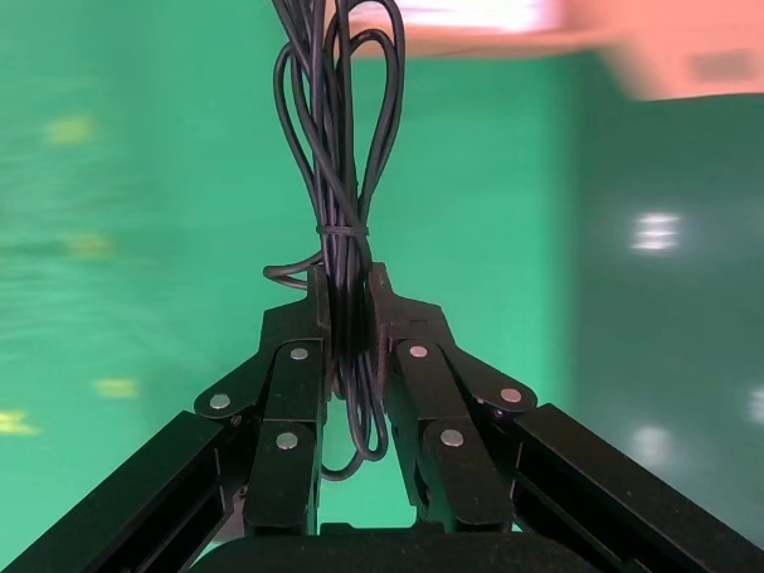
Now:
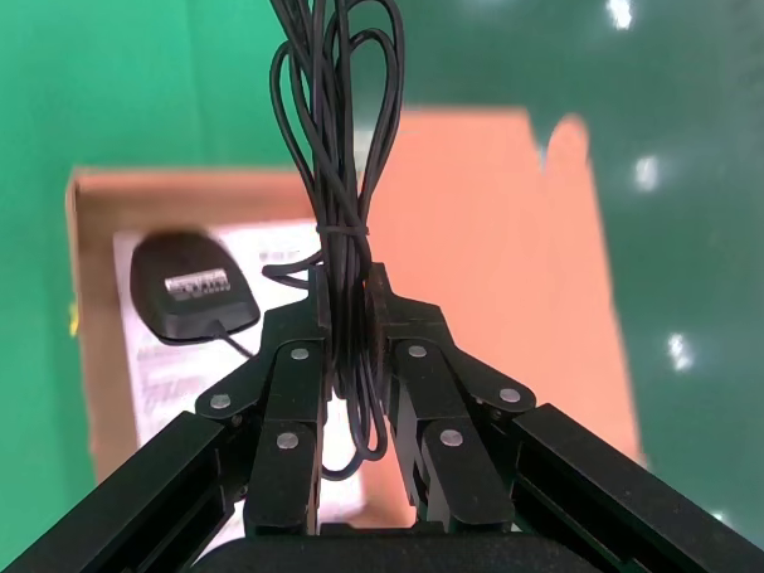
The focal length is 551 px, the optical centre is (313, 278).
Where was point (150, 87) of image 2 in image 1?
out of view
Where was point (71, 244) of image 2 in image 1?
out of view
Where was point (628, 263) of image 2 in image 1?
out of view
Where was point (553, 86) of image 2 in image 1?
out of view
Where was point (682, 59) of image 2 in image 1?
out of view
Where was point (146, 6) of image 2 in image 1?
out of view
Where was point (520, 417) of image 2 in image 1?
on the gripper
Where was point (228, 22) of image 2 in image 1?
out of view
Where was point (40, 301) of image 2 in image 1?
out of view
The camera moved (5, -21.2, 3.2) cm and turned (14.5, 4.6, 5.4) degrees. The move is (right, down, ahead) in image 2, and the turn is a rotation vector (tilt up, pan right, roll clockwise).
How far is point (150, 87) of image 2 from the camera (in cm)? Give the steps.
In image 1: out of view, so can't triangulate
Depth by eye ~ 35.6 cm
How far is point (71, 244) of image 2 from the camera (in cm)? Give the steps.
In image 1: out of view, so can't triangulate
Depth by eye ~ 31.9 cm
